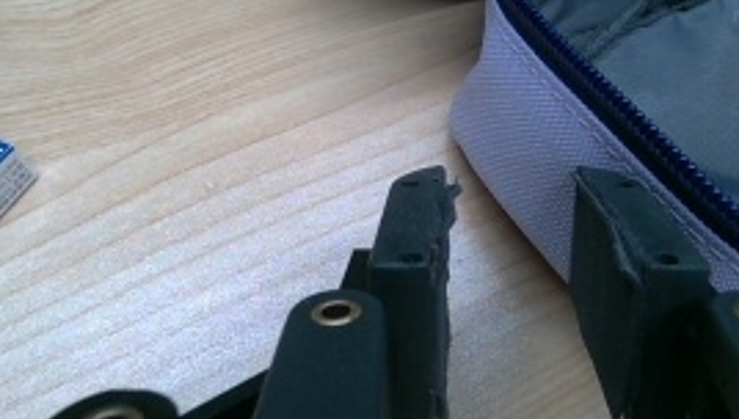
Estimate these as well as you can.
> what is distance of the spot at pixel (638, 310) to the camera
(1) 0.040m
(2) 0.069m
2
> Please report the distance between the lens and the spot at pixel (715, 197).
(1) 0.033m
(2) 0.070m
2
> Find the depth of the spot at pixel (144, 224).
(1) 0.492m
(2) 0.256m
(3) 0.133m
3
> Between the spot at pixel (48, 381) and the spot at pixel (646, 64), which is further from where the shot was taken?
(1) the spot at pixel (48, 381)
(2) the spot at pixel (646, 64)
2
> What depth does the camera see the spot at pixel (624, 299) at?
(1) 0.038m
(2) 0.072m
2
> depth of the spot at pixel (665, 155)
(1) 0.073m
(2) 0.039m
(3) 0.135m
1
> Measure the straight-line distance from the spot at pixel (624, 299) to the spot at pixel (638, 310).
0.003m
